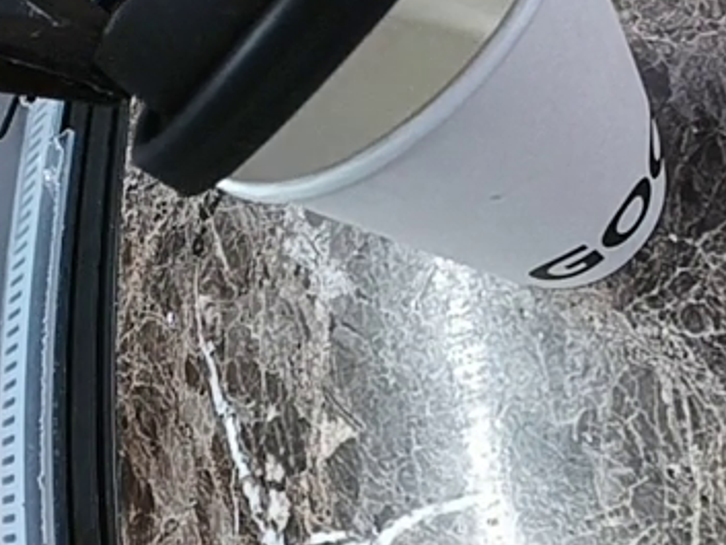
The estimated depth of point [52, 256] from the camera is 0.374 m.
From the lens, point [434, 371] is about 0.210 m away.
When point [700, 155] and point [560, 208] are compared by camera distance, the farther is point [700, 155].
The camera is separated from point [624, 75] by 0.130 m.
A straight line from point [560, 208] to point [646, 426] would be 0.071 m long.
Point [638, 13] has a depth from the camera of 0.201 m.
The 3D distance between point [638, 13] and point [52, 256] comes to 0.323 m.
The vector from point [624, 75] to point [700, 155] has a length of 0.063 m.
